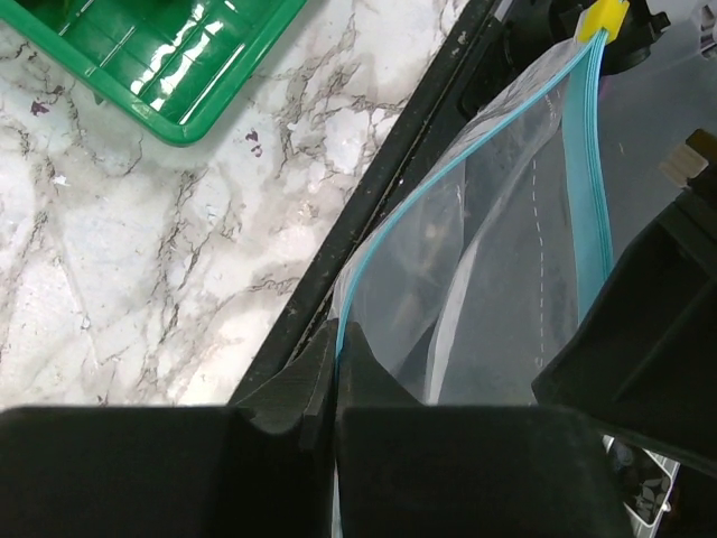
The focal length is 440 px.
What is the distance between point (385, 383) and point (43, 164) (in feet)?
0.98

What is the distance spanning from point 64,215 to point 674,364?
33.3cm

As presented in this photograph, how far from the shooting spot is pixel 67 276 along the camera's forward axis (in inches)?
11.37

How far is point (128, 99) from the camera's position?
9.67 inches

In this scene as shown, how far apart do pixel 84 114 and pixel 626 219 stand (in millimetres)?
579

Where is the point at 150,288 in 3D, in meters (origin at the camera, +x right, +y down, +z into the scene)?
(-0.151, 0.010, 0.312)

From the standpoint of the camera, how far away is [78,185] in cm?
29.0

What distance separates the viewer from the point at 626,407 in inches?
4.80

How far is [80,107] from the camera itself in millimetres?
288

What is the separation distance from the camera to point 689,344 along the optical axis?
0.11 m

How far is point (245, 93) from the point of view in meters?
0.34

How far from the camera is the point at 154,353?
1.031ft

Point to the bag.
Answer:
(504,270)

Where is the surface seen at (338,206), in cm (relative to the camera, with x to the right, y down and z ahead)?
(-2.0, -5.7, 37.4)

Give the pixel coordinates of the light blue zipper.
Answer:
[589, 179]

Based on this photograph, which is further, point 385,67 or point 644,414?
point 385,67

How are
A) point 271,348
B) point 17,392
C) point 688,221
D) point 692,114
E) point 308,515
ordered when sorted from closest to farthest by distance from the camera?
point 308,515
point 688,221
point 17,392
point 271,348
point 692,114

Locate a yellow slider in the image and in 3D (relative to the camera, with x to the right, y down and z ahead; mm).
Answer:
(605, 17), at (84, -89, 150)

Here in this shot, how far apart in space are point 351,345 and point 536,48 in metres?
0.41

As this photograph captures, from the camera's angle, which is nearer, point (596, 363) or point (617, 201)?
point (596, 363)
